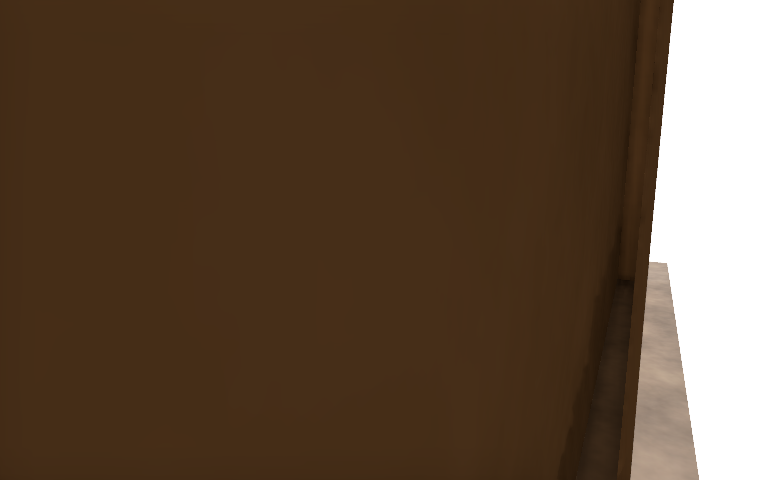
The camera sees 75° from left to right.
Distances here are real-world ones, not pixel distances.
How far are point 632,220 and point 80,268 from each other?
11.299 ft

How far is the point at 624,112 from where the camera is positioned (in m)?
2.208

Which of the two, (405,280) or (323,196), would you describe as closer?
(323,196)

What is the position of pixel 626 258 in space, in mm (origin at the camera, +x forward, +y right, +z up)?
(3193, 1551, -118)

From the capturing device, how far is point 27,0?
0.290 feet

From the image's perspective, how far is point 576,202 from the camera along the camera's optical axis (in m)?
0.858

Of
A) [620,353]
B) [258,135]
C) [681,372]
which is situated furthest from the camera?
[620,353]

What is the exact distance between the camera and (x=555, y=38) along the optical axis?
55.4 cm

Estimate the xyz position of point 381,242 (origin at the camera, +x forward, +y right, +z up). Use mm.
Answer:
(218, -1, -1)

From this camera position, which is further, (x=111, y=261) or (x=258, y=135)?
(x=258, y=135)

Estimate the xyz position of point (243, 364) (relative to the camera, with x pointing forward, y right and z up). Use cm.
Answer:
(14.6, -4.1, -3.6)

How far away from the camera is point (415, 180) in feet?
0.805

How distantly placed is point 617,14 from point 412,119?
1.398 metres

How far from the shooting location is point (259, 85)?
143 mm

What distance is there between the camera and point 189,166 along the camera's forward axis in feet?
0.403

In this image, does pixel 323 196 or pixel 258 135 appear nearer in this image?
pixel 258 135

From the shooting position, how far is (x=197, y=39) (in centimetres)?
12.2

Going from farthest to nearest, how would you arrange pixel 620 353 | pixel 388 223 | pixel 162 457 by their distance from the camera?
pixel 620 353 > pixel 388 223 > pixel 162 457

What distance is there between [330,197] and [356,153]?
0.080 feet

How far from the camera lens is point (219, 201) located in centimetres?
13.3

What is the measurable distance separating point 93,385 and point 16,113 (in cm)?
5.6

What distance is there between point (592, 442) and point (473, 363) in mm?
1404

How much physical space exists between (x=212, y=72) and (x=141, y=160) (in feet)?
0.103
